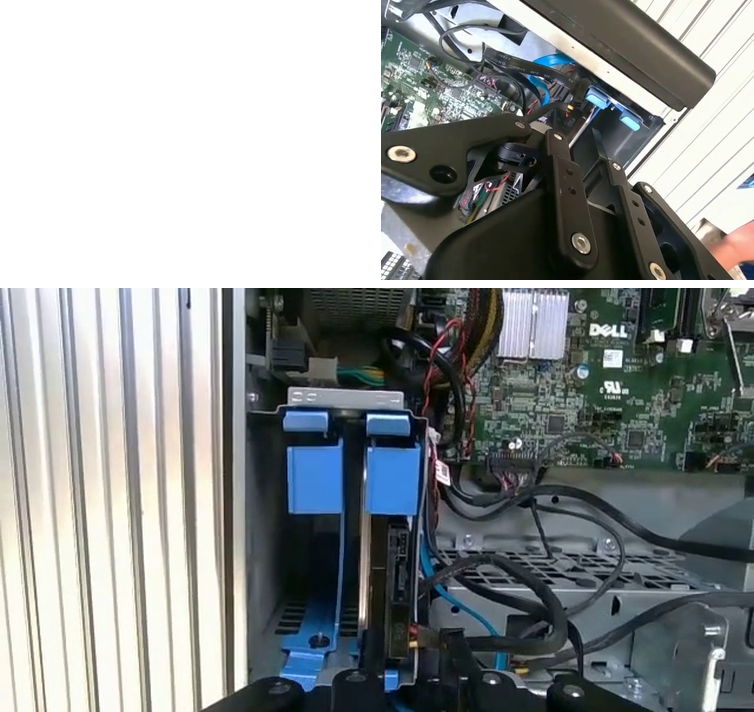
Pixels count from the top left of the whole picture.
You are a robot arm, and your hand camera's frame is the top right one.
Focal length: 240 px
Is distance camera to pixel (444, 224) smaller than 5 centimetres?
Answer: no
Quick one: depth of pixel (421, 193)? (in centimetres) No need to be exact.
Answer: 6 centimetres
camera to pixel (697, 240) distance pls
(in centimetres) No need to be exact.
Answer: 9 centimetres
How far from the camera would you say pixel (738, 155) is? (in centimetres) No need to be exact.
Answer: 38 centimetres
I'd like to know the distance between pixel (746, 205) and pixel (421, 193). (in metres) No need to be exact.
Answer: 0.70 metres
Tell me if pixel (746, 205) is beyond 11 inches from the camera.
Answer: yes
